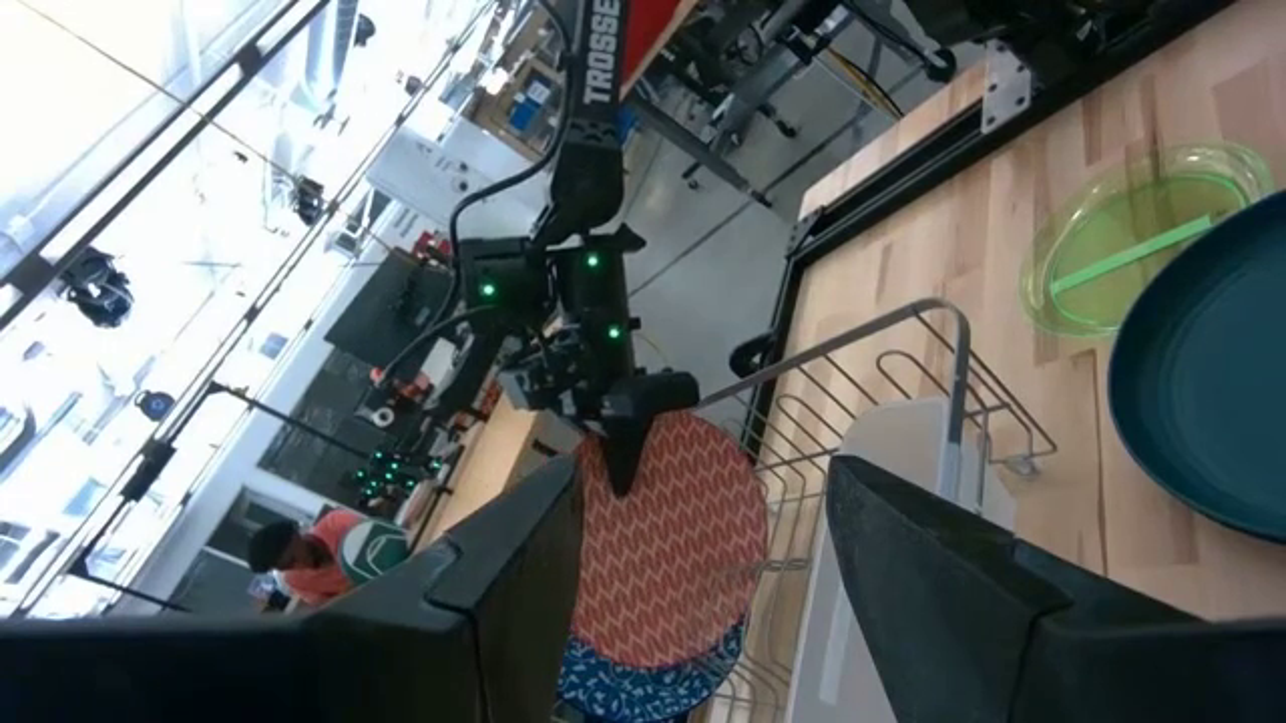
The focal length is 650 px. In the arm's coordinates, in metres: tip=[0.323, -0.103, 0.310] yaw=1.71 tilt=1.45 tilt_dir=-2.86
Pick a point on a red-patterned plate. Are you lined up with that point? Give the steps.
Red-patterned plate: pixel (676, 539)
Where the gripper would land if lowered straight down: below the image
Gap right in the image ~ -0.229 m
Gap up in the image ~ 0.283 m
Image right, in the arm's axes = (cos(yaw), sin(yaw)) = (cos(1.71), sin(1.71)) = (-0.139, 0.990)
Image up, in the arm's axes = (-sin(yaw), cos(yaw)) = (-0.990, -0.139)
Move = gap right * image right + gap up * image up = -0.229 * (-0.139, 0.990) + 0.283 * (-0.990, -0.139) = (-0.248, -0.266) m
Target = tip + move = (0.323, -0.103) + (-0.248, -0.266) = (0.075, -0.369) m
Distance to move = sqrt((-0.248)**2 + (-0.266)**2) = 0.364 m
Lined up (within 0.02 m)? 0.364 >= 0.02, so no
